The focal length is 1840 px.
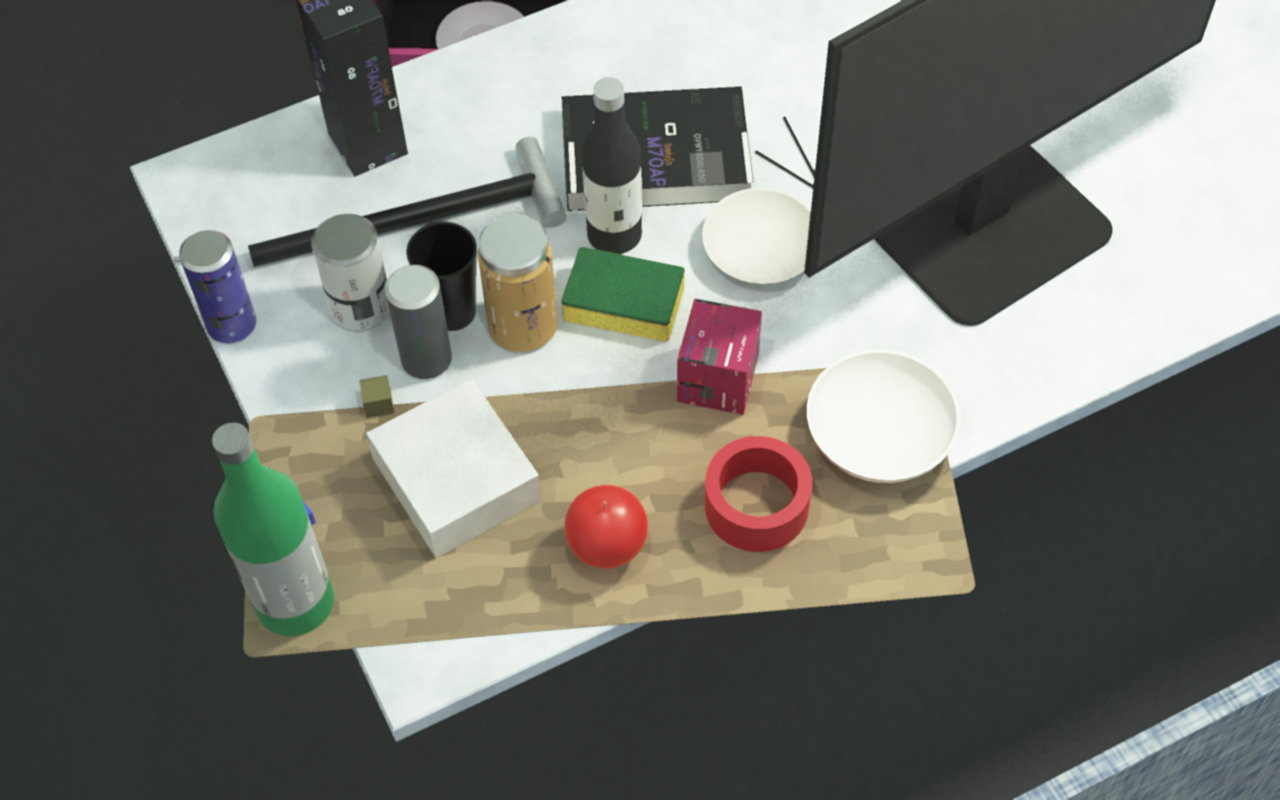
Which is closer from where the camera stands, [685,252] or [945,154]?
[945,154]

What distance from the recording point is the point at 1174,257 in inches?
77.11

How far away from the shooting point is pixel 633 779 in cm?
233.9

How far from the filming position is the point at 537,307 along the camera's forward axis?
6.043 ft

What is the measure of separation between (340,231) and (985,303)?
0.669m

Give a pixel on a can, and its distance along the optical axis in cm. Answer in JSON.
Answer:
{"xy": [218, 286], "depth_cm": 182.8}

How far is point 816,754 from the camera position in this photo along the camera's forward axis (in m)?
2.354

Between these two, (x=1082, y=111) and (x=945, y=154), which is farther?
(x=1082, y=111)

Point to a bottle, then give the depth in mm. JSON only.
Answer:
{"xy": [270, 539], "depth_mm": 1579}

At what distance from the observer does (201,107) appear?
2.949 m

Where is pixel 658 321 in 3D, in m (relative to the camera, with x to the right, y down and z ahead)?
(0.019, -0.080, 1.881)

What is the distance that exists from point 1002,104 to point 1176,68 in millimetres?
435

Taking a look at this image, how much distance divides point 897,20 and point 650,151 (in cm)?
50.9

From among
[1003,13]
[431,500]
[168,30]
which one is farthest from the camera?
[168,30]

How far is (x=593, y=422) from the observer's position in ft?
6.095

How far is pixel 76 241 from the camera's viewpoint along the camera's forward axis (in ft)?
9.216

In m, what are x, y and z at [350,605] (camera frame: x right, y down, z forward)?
(-0.276, 0.196, 1.753)

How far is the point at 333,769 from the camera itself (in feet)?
7.717

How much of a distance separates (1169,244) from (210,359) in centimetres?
140.1
